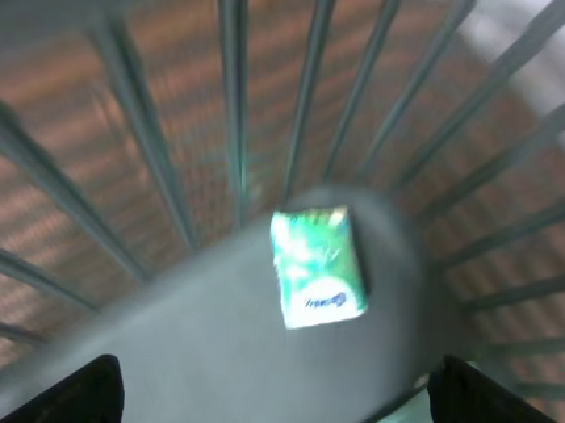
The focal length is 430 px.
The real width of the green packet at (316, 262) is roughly 2.2 inches.
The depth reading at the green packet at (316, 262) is 11.2 inches.
